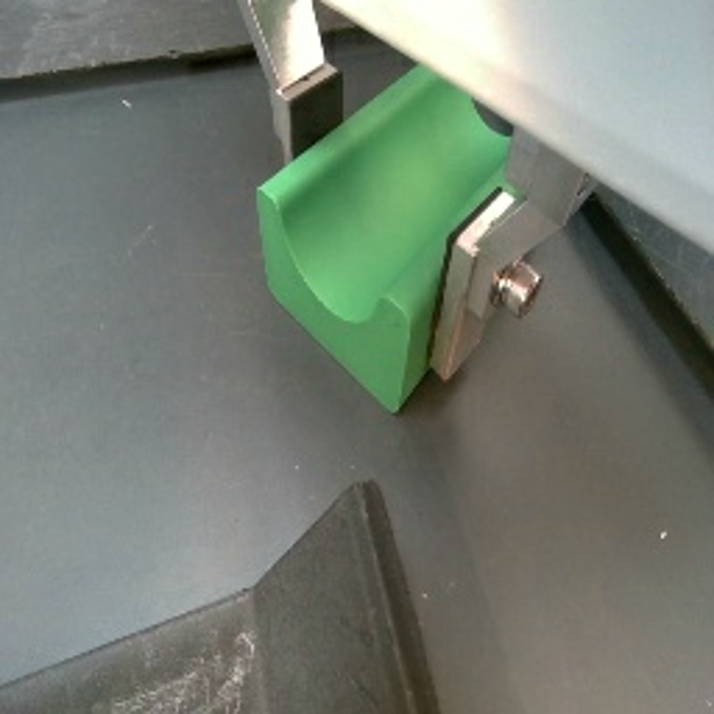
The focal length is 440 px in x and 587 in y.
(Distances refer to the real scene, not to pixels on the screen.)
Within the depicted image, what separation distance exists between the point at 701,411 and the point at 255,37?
0.168 m

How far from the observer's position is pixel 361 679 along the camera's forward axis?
0.076m

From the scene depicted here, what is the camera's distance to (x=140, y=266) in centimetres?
16.3

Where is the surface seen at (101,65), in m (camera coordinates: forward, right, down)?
(0.214, -0.122, -0.110)

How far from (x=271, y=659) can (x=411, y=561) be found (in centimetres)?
4.0

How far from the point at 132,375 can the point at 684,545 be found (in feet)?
0.550

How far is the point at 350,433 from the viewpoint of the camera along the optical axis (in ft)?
0.437

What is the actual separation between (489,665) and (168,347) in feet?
0.390

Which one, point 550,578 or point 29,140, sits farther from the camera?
point 29,140

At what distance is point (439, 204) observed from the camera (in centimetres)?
16.3

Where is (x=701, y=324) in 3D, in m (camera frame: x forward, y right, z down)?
(0.139, 0.113, -0.008)

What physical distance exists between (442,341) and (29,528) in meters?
0.121

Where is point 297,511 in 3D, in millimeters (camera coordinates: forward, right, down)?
(122, -14, 32)

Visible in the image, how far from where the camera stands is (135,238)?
0.170m

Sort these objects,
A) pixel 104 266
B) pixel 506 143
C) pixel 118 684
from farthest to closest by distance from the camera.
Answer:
pixel 506 143 → pixel 104 266 → pixel 118 684

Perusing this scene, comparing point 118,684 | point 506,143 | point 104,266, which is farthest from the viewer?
point 506,143

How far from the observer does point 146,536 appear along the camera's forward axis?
0.118m

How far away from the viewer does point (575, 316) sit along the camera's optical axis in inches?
6.14

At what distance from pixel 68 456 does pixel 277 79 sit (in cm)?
10.8

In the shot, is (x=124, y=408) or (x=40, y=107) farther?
(x=40, y=107)

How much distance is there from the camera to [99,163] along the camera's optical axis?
19.1cm

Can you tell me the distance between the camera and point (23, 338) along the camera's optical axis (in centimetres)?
14.7

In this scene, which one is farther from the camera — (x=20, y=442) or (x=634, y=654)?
(x=20, y=442)
